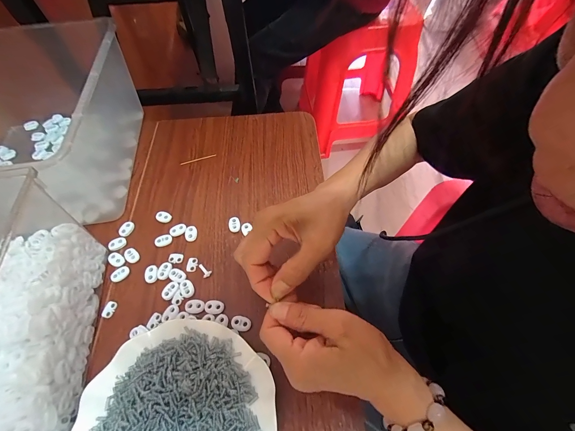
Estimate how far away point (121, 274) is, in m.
0.341
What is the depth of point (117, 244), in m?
0.361
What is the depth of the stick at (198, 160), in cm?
44.4
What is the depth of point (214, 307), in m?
0.314
